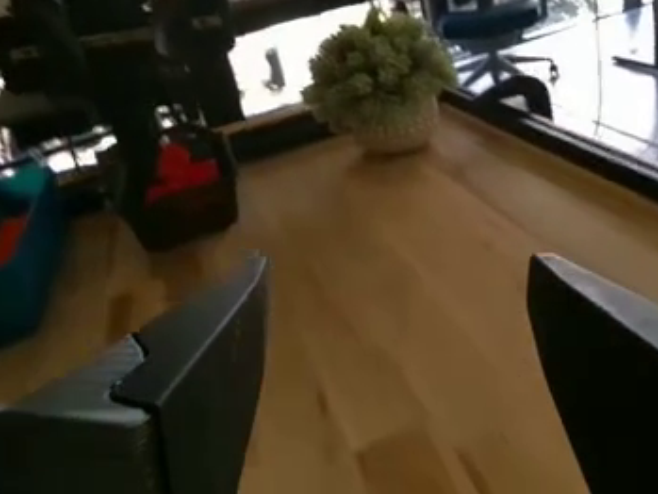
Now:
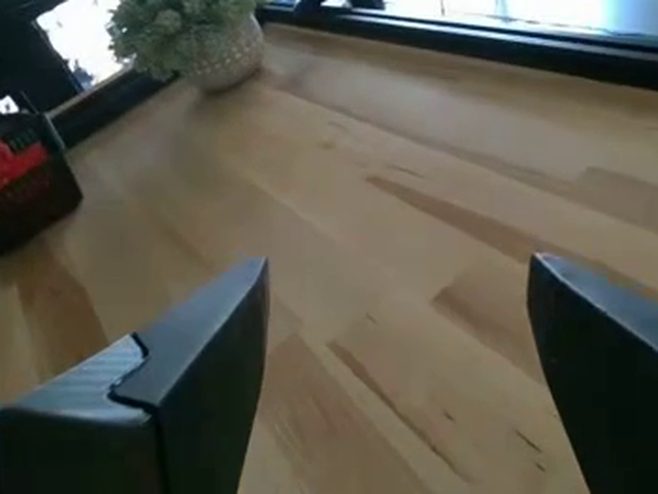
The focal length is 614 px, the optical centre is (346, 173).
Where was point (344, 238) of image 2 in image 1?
[486, 344]
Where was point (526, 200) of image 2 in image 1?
out of view
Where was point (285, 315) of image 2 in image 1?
[414, 403]
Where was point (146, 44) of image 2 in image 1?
[333, 99]
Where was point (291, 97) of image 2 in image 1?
[452, 183]
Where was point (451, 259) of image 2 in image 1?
hidden
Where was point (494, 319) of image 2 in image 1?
hidden
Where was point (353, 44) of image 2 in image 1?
[521, 147]
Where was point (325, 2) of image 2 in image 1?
[503, 100]
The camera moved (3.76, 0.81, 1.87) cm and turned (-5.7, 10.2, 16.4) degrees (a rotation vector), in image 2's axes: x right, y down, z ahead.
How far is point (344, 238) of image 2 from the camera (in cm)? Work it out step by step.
In image 1: (486, 344)
Lens distortion: small
Corrected for the turn = (486, 344) rotated by (5.7, -10.2, -16.4) degrees = (406, 248)
Shift in x = 406 - 344 = 62 px
Pixels from centre = 406 - 346 = 60 px
Depth = (focal length * move right - pixels from centre * move ahead) / shift = (614 * 3.76 - 60 * 1.87) / 62 = (2308.64 - 112.2) / 62 = 2196.44 / 62 = 35.4 cm
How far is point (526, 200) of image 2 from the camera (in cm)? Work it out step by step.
In image 1: out of view, so can't triangulate
Depth ≈ 31.8 cm
